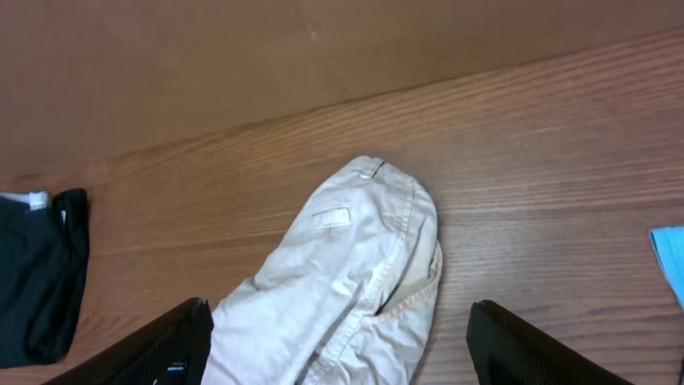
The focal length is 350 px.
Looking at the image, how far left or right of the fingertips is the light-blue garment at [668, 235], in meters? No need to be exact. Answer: 0.28 meters to the right.
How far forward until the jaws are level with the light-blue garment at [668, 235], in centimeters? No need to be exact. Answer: 18 centimeters.
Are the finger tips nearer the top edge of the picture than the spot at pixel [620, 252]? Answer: No.
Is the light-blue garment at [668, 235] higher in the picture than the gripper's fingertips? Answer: Yes.
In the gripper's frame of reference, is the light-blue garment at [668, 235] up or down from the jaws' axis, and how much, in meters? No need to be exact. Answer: 0.09 meters down.
